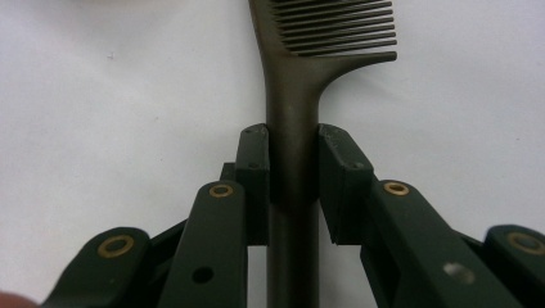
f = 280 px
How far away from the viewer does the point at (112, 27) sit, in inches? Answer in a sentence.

In this image, the depth of the point at (112, 27) is roughly 4.9 in.

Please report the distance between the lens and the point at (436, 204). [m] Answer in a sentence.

Measured from the camera, the point at (436, 204) is 0.112 m away.

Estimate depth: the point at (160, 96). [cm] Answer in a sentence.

The camera is separated from the point at (160, 96) by 12.2 cm.

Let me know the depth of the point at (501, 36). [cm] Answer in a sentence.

Measured from the camera, the point at (501, 36) is 11.2 cm away.

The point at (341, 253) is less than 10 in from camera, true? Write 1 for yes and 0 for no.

1

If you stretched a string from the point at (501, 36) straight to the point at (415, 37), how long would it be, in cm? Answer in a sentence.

Taking depth into account, the point at (501, 36) and the point at (415, 37) are 3.4 cm apart.

